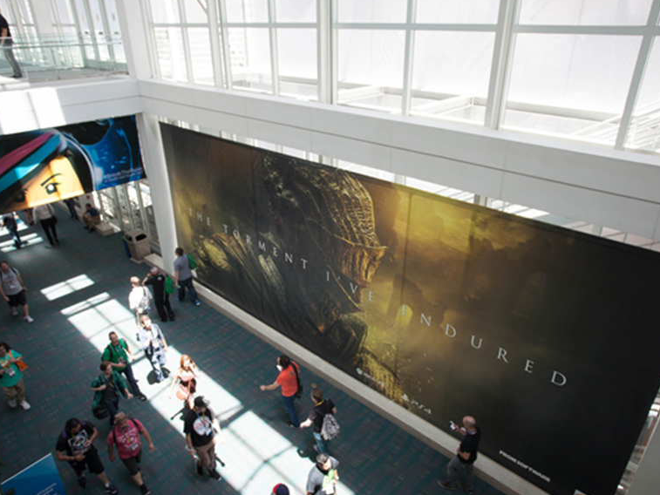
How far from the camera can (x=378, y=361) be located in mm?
7952

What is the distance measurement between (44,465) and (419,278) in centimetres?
529

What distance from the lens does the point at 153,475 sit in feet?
23.5

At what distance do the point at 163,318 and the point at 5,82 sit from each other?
5.84 metres

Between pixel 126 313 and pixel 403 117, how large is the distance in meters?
8.38

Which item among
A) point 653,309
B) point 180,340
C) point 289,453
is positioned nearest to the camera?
point 653,309

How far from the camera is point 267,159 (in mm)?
8323

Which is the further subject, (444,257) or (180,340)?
(180,340)

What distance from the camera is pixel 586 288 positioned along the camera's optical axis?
5.18m

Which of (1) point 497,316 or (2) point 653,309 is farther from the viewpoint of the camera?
(1) point 497,316

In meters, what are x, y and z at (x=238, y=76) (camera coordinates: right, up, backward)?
(-1.71, 3.21, -8.54)

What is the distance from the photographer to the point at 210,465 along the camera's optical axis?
22.8 ft

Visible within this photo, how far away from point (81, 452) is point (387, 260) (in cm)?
519

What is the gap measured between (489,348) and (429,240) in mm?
1681

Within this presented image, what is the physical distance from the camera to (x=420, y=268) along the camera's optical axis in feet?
21.9

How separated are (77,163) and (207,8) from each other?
4556mm

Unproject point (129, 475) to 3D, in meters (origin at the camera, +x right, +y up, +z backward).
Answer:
(-3.13, -3.56, -7.22)

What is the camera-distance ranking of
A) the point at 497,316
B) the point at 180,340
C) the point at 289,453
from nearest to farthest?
the point at 497,316 < the point at 289,453 < the point at 180,340

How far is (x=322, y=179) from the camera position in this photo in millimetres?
7495

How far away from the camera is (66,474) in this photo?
7220mm

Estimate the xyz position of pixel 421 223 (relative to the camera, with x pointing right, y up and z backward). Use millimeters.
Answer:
(1289, 338, -6386)

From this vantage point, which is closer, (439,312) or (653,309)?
(653,309)

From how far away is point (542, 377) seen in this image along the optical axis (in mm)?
5846
